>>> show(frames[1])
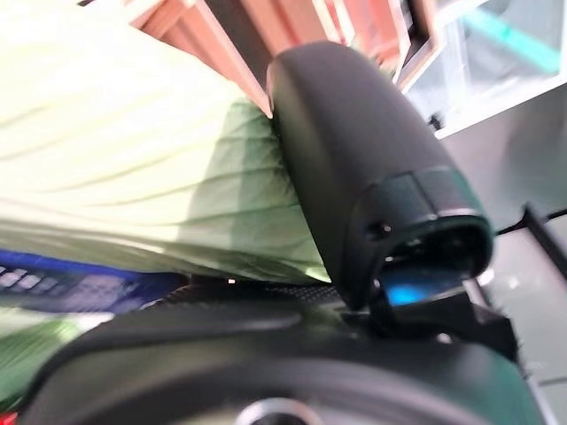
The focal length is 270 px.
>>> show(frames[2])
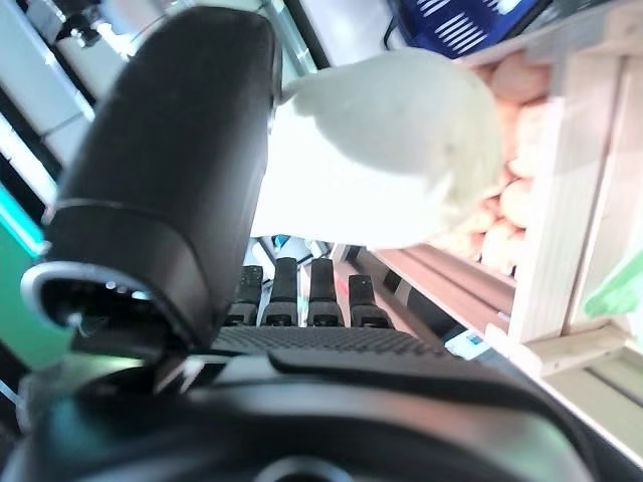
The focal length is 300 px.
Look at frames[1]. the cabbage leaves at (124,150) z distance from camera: 93 mm.
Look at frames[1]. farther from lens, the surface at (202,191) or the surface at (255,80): The surface at (255,80).
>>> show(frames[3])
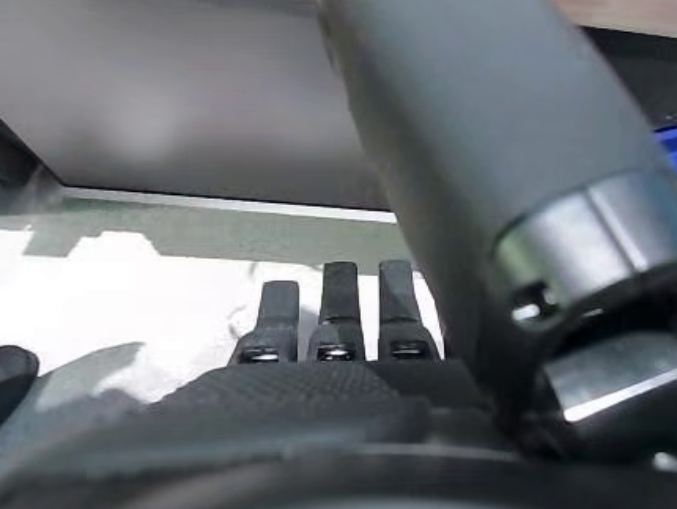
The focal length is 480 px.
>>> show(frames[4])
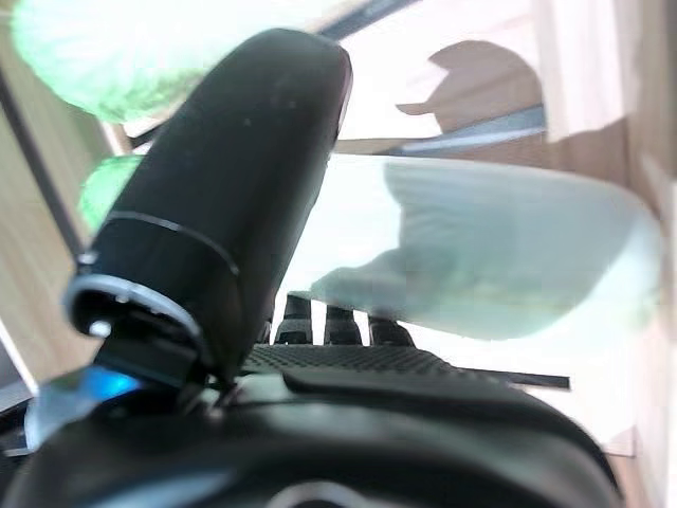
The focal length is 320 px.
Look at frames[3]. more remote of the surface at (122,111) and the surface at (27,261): The surface at (27,261).
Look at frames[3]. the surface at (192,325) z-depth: 570 mm.
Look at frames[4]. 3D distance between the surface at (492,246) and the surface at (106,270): 102 mm.
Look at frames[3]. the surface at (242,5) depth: 353 mm.
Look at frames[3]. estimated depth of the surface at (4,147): 708 mm.
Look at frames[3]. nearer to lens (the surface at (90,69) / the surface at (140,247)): The surface at (90,69).
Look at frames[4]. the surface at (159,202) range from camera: 54 mm.
